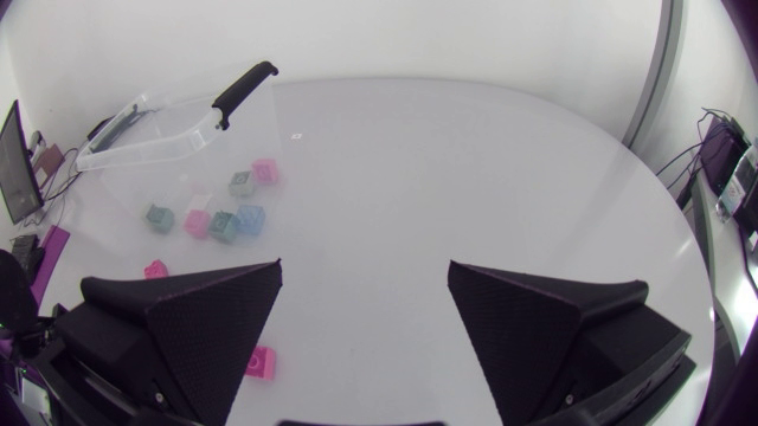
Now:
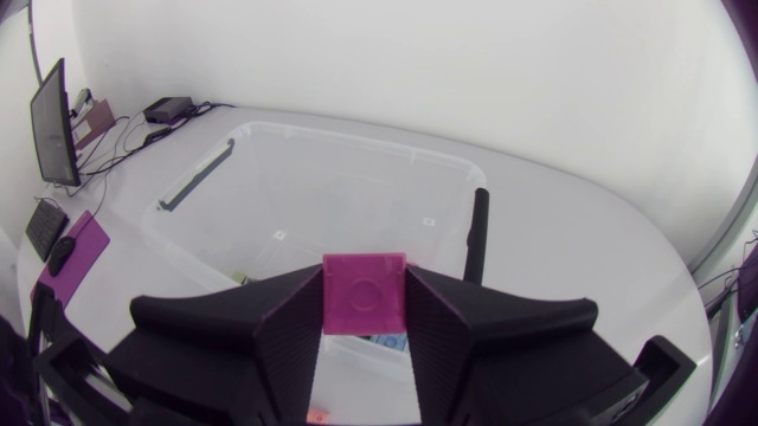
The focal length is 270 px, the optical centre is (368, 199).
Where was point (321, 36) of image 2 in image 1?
[210, 27]
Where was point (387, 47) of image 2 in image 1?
[259, 20]
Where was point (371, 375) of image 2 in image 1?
[238, 253]
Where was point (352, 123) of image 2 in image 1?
hidden
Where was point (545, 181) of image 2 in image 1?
[421, 88]
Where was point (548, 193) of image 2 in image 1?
[423, 96]
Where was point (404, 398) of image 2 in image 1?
hidden
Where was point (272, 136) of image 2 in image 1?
[159, 94]
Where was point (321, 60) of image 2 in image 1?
[214, 47]
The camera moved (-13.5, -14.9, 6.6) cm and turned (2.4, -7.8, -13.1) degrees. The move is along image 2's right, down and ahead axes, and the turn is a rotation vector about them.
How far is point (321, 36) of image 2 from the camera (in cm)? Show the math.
Match in image 1: (210, 27)
Lens distortion: too large to triangulate
Depth ≈ 53.8 cm
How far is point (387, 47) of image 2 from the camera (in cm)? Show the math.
Match in image 1: (259, 20)
Lens distortion: too large to triangulate
Depth ≈ 51.2 cm
